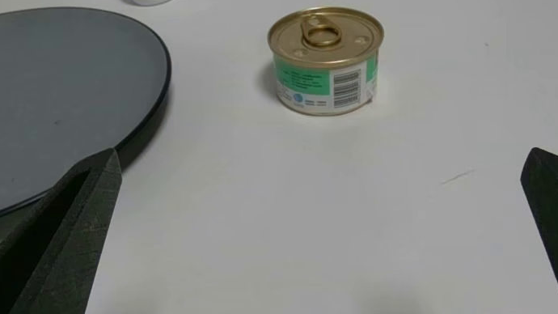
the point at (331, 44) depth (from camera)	0.338 m.
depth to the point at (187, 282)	0.253 m.
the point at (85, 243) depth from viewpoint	0.111 m.
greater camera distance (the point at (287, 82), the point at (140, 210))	The point at (287, 82).
